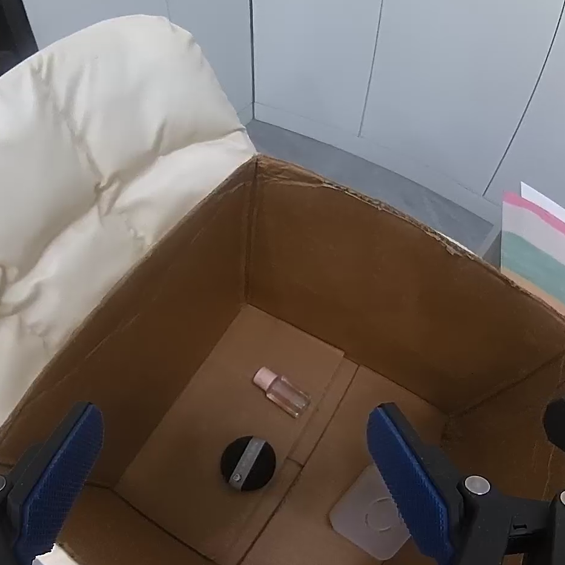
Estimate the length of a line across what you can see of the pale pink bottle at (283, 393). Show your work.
True size ≈ 6.3 cm
Edge pixels: (257, 372), (304, 409)
Size in pixels = sqrt((304 - 257)^2 + (409 - 372)^2) = 60 px
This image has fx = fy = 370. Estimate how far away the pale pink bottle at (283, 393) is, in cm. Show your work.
Depth = focal length * true size / size in pixels = 370 * 6.3 / 60 = 38.9 cm
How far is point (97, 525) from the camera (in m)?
0.206
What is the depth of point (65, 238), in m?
0.346
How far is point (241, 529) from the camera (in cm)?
31.5
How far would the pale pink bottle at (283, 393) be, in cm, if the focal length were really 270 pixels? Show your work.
Depth = focal length * true size / size in pixels = 270 * 6.3 / 60 = 28.4 cm
